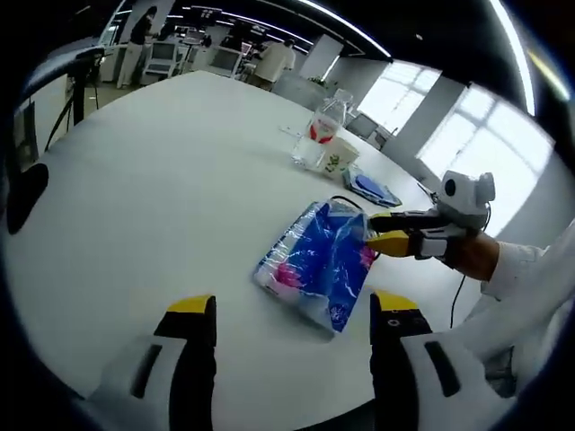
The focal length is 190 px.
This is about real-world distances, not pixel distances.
<question>Can you estimate how far point [361, 255] is from point [410, 127]? Roughly is fine.</question>
<answer>135 inches.</answer>
<question>Does point [361, 255] lie farther from the camera than point [348, 94]?</question>
<answer>No.</answer>
<question>How much distance separates the camera from point [309, 308]? Roughly is fine.</question>
<answer>6 inches.</answer>
<question>Is point [410, 127] nearer the camera than point [195, 301] is?</question>
<answer>No.</answer>
<question>Point [322, 110] is less than 9 inches from camera, true?</question>
<answer>No.</answer>
<question>What's the straight distance from point [348, 94] over to point [322, 110]? Roughly is fine.</question>
<answer>2 inches.</answer>
